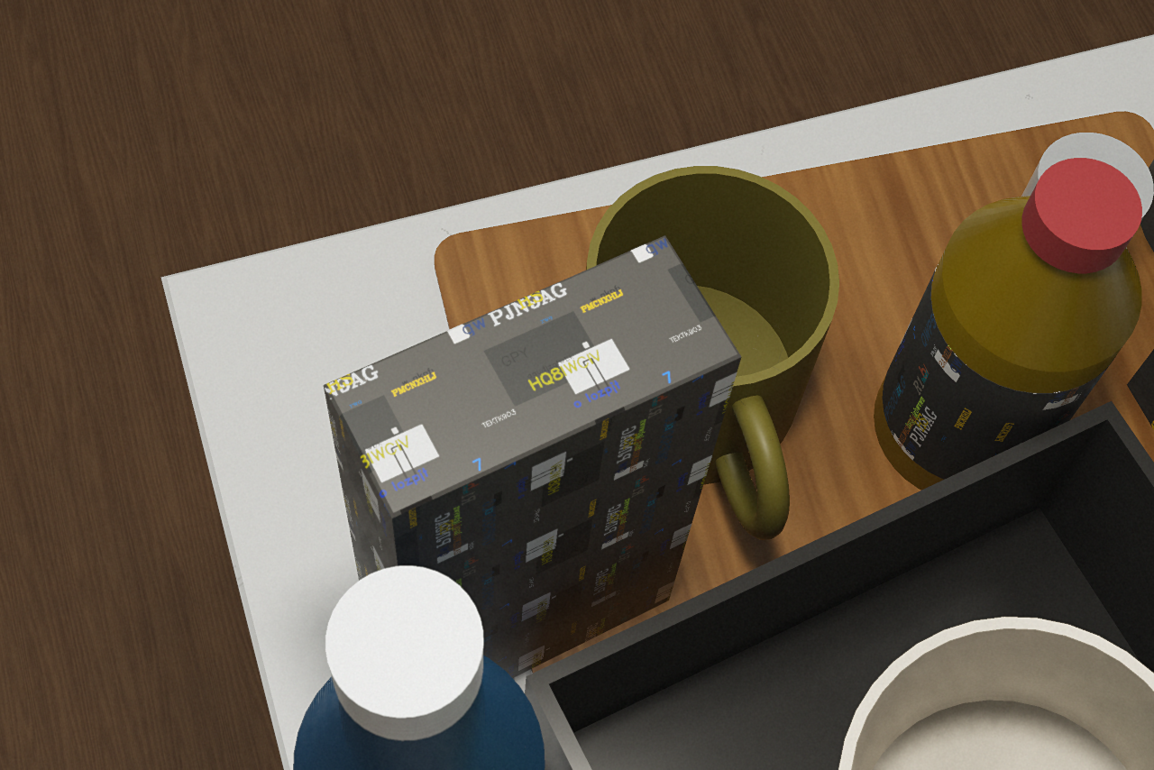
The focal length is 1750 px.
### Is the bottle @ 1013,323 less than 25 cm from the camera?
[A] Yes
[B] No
B

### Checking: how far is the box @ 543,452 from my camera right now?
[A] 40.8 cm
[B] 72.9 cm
A

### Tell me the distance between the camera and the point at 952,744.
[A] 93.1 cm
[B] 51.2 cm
B

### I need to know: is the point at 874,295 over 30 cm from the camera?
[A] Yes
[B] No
A

